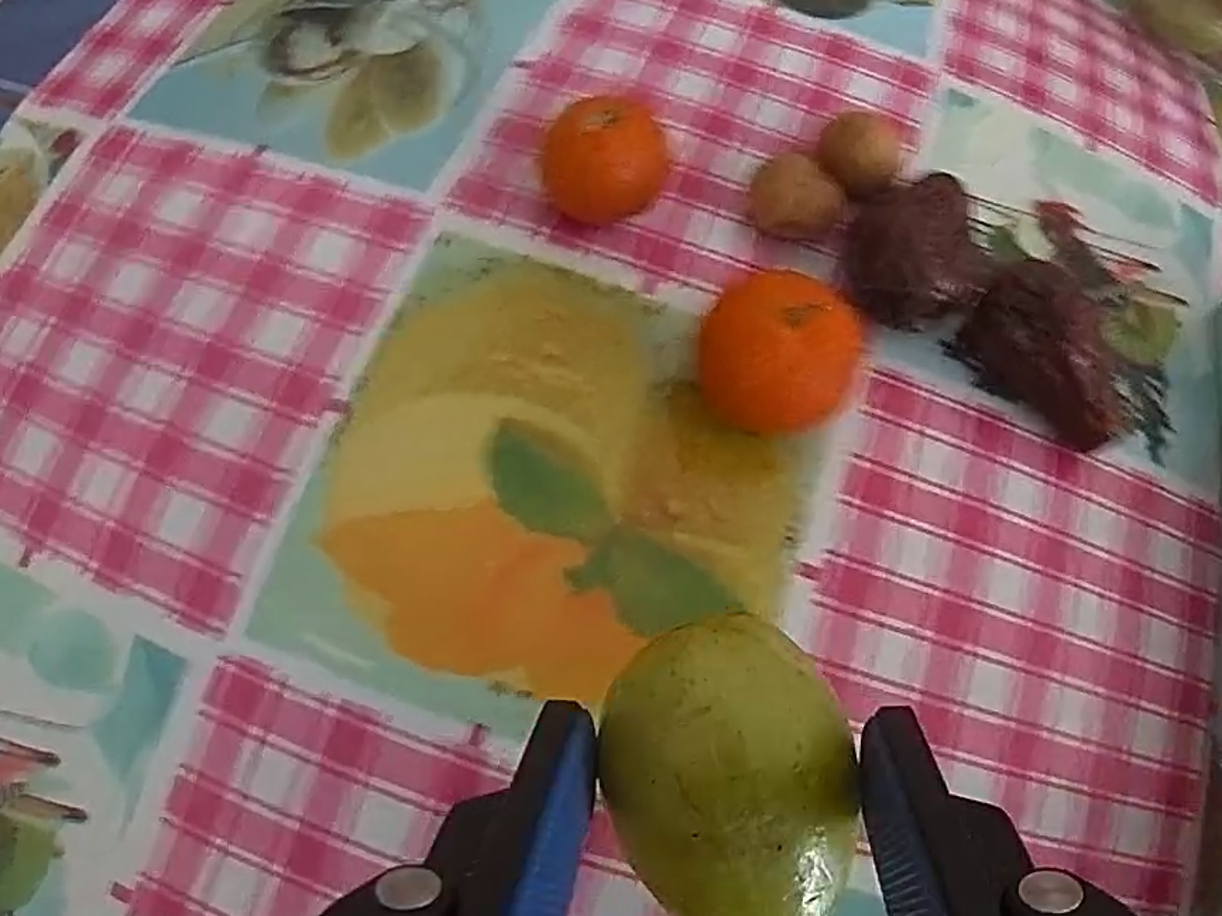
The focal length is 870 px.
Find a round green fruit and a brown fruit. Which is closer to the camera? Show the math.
Round green fruit: at (730, 774), depth ≈ 11.0 cm
Brown fruit: at (792, 201), depth ≈ 21.5 cm
Comparison: 11.0 < 21.5
Closer: round green fruit
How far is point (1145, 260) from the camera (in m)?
0.261
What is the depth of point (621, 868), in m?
0.167
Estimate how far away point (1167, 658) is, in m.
0.211
